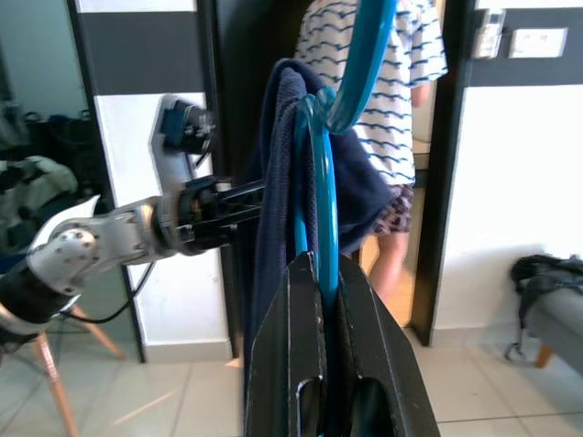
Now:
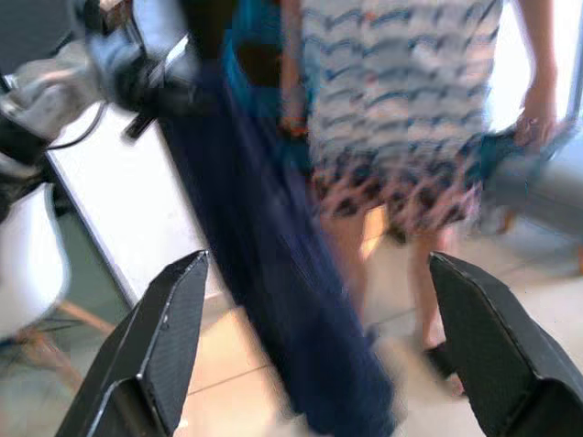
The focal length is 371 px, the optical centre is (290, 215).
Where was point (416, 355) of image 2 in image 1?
out of view
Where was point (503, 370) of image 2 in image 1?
on the gripper
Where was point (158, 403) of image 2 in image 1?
on the gripper
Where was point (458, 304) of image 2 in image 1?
on the gripper
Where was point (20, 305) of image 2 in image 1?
hidden
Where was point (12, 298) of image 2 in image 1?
hidden
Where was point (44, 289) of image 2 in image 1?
hidden
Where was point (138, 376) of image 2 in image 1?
on the gripper
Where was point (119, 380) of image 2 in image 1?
on the gripper
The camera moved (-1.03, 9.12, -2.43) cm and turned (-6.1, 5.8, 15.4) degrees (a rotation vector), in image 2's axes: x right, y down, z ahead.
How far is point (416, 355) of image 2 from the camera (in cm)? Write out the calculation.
In image 1: out of view, so can't triangulate
Depth ≈ 108.1 cm
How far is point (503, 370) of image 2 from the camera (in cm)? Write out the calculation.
In image 1: it moves with the camera, so can't triangulate
Depth ≈ 7.4 cm
